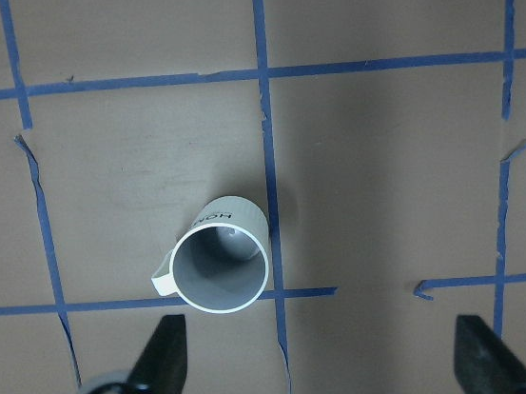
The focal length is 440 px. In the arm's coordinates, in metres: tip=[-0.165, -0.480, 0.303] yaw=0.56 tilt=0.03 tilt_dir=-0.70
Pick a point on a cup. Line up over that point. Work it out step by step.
Cup: pixel (219, 260)
Going straight down, the gripper lands at: (294, 182)
Offset right in the picture ~ -0.081 m
Offset up in the picture ~ -0.082 m
Picture right, in the arm's axes = (cos(yaw), sin(yaw)) = (cos(0.56), sin(0.56)) = (0.847, 0.531)
Picture up, in the arm's axes = (-sin(yaw), cos(yaw)) = (-0.531, 0.847)
Move = offset right * picture right + offset up * picture up = -0.081 * (0.847, 0.531) + (-0.082) * (-0.531, 0.847) = (-0.025, -0.112) m
New position = tip + move = (-0.165, -0.480) + (-0.025, -0.112) = (-0.190, -0.592) m
Length of the move = sqrt((-0.025)**2 + (-0.112)**2) = 0.115 m
Already lined up (within 0.02 m)? 0.115 >= 0.02, so no
